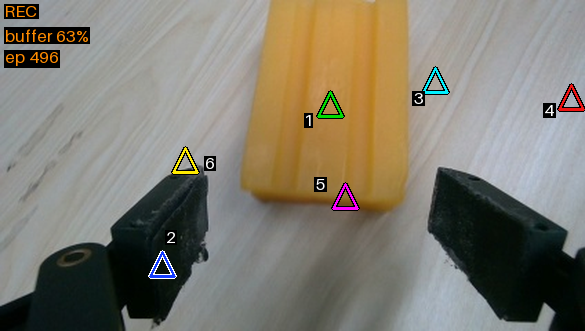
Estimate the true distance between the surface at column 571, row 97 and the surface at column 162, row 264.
7.9in
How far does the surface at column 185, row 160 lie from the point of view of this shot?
6.6in
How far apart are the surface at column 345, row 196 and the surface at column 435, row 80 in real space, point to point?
3.6in
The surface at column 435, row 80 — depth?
6.5in
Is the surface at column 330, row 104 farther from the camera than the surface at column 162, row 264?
yes
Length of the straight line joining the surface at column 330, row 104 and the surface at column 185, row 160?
3.5in
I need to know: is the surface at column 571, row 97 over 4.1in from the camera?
yes
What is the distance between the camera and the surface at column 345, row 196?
4.9in
